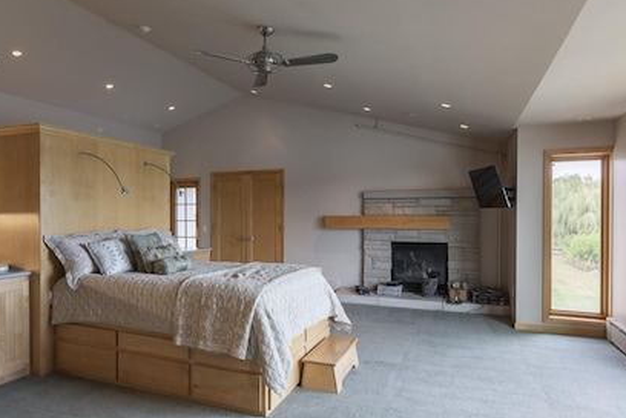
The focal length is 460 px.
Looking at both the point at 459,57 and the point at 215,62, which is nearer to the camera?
the point at 459,57

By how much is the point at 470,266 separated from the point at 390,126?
2.44 m

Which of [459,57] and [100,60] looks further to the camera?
[100,60]

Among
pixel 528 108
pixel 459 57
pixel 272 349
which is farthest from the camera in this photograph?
pixel 528 108

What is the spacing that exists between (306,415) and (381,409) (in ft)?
1.81

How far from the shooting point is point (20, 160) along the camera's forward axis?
3.65m

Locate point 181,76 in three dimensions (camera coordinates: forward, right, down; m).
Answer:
(6.68, -1.99, -1.99)

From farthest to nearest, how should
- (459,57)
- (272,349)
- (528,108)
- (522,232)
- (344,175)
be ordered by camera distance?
1. (344,175)
2. (522,232)
3. (528,108)
4. (459,57)
5. (272,349)

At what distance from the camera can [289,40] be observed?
4.10 metres

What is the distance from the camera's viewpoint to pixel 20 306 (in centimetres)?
353

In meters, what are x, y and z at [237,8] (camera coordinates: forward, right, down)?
(3.58, -0.62, -1.58)

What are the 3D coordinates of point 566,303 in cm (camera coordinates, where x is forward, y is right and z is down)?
(586, 302, 115)

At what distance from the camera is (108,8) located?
4079 mm

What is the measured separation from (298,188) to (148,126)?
3.09m

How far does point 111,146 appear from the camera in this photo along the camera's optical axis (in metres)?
4.37

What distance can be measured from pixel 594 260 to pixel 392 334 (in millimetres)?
2567

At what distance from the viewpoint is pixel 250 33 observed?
4.12m

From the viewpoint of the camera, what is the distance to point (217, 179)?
8291mm

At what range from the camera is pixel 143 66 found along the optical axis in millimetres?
6053

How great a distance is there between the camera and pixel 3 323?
337cm

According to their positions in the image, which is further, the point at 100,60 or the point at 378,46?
the point at 100,60

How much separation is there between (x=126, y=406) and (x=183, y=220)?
577 cm

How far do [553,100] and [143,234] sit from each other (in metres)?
4.12
